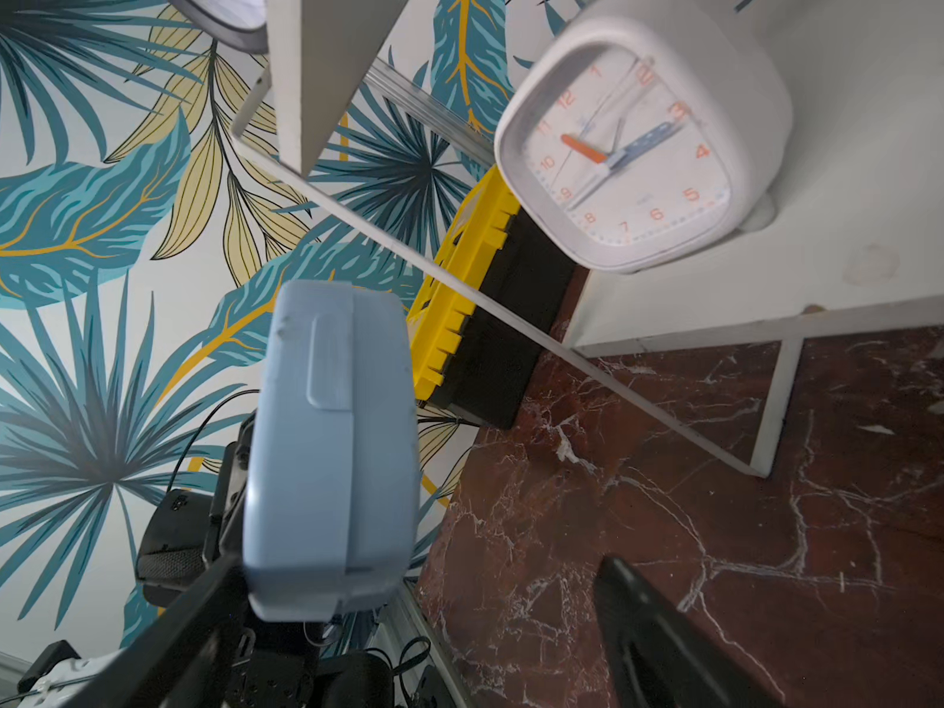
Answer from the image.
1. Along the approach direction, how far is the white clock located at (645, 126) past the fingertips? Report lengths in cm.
10.2 centimeters
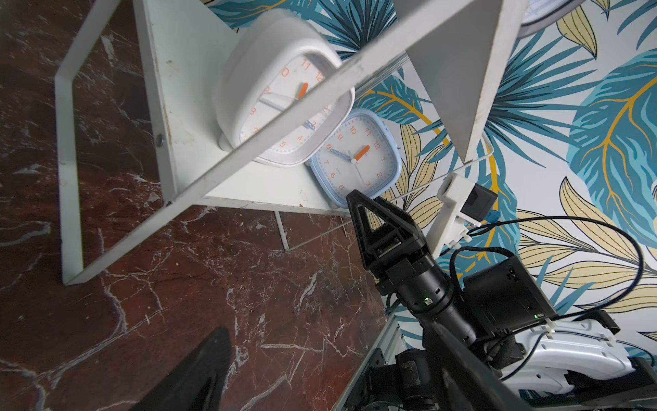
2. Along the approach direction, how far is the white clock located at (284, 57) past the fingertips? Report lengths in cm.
8.7 centimeters
